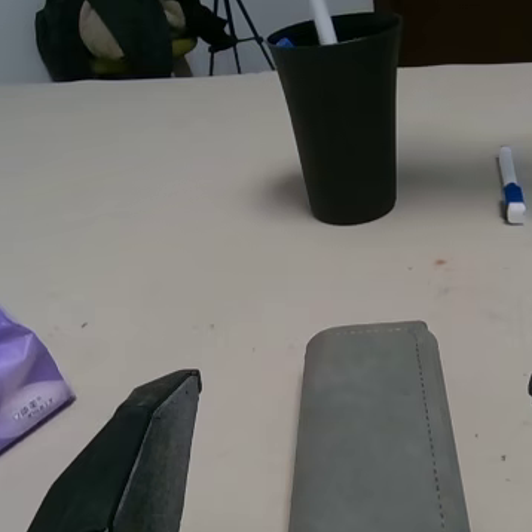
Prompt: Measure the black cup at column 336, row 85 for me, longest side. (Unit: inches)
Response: I make the black cup at column 336, row 85 about 5.2 inches.

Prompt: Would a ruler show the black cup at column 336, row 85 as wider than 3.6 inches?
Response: No

